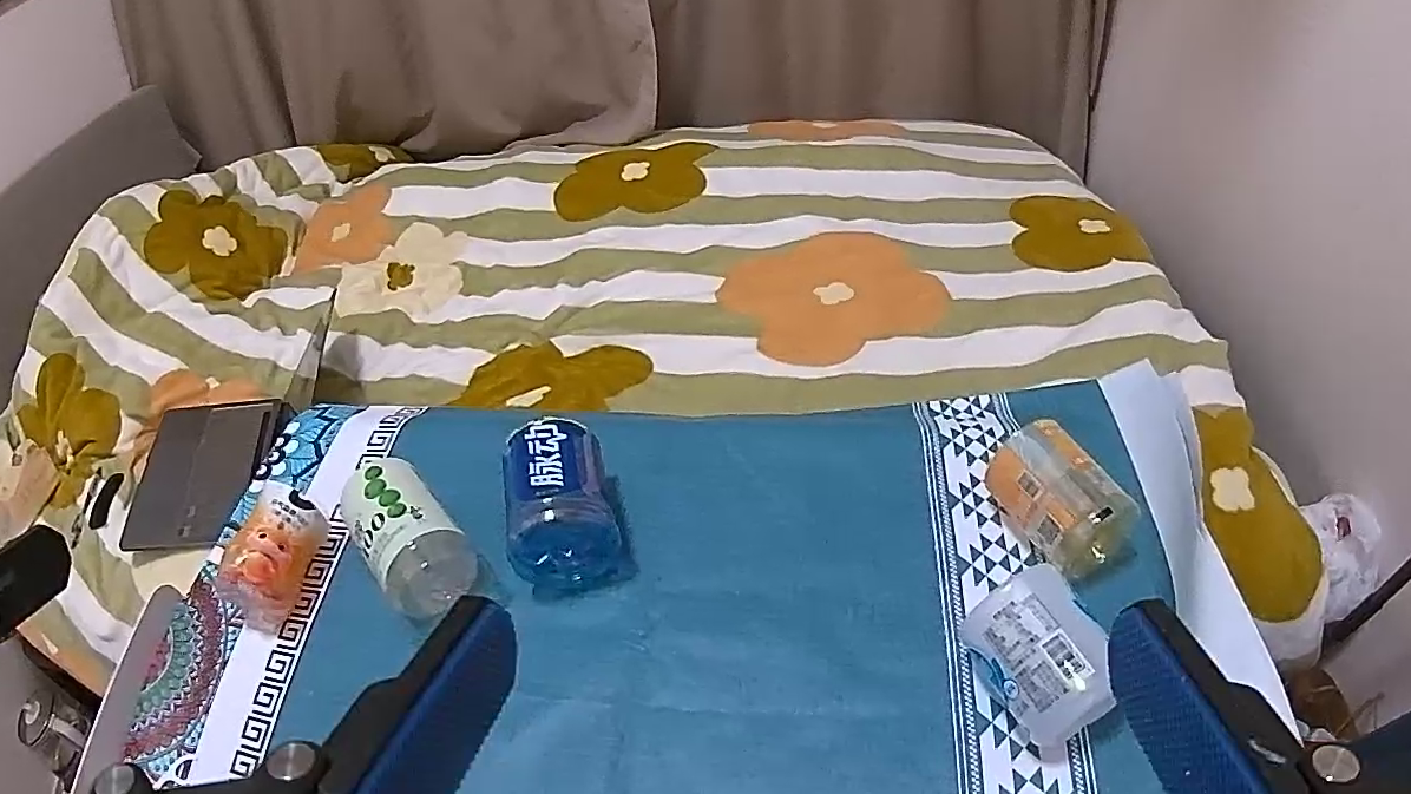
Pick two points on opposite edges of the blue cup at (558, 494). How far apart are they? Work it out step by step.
True span ≈ 10.6 cm
Opposite edges: (543, 419), (578, 594)
Span in pixels = √((578 - 543)² + (594 - 419)²) = 178 px
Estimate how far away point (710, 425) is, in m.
0.51
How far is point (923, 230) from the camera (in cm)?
104.1
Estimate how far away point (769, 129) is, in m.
1.32
